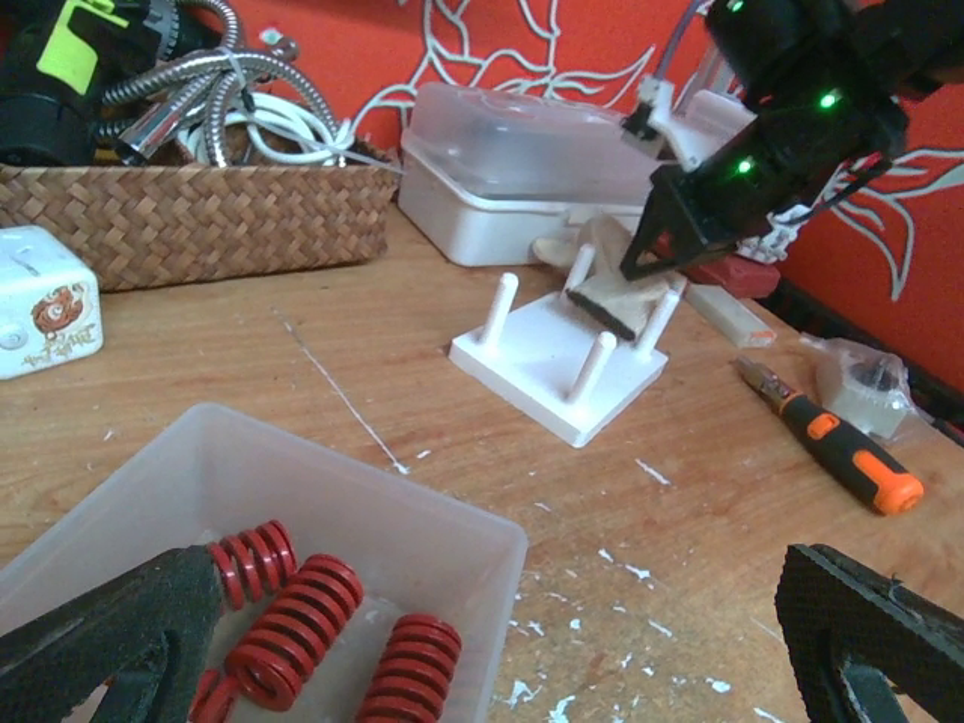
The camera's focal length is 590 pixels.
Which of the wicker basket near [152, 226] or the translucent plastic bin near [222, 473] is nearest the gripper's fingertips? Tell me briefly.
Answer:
Closer one's the translucent plastic bin.
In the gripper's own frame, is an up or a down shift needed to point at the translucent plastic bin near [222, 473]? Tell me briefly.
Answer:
It's down in the gripper's frame.
